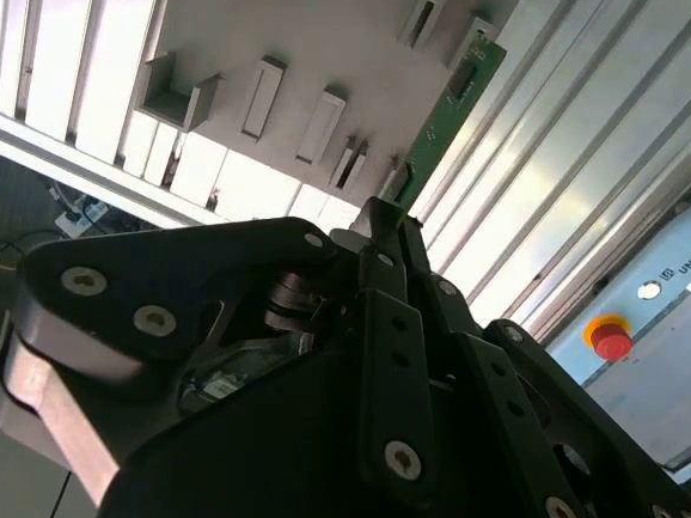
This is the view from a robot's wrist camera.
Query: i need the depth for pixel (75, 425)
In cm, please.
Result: Approximately 6.9 cm.
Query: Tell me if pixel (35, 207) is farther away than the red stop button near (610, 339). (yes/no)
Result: Yes.
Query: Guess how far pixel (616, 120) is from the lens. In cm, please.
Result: Approximately 33.4 cm.
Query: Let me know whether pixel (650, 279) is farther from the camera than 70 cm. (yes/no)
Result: No.
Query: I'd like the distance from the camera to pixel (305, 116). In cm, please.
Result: Approximately 34.4 cm.
